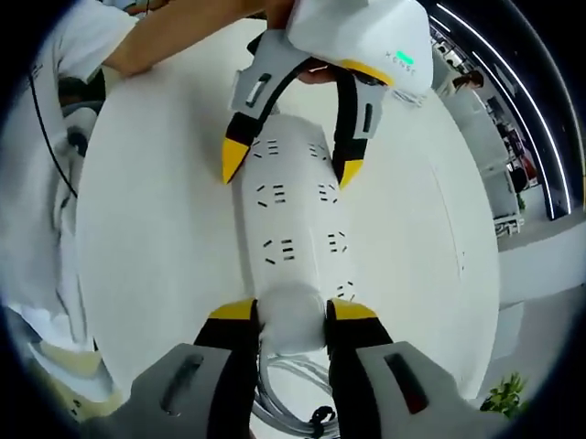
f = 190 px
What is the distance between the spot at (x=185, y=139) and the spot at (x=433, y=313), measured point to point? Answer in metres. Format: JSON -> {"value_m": 0.42}
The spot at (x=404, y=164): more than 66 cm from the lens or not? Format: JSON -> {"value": false}
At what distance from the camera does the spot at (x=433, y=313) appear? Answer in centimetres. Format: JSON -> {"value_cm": 23}
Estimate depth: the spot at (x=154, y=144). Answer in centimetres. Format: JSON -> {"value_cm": 15}
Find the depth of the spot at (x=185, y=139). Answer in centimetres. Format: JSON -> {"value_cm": 17}
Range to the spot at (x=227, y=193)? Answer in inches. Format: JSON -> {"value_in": 7}
